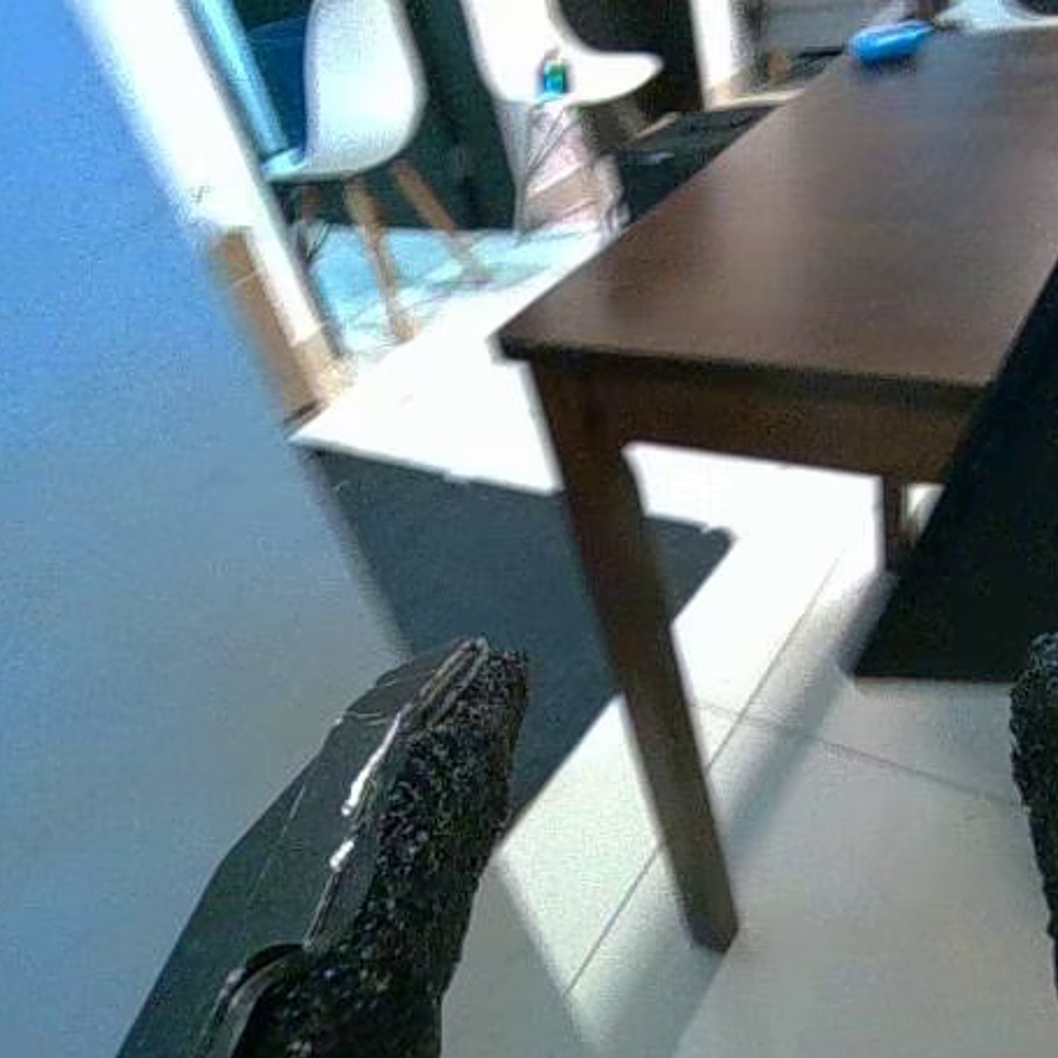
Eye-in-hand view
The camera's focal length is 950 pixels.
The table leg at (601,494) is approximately 4.5 cm in width.
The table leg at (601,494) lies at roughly 58.7 cm from the camera.
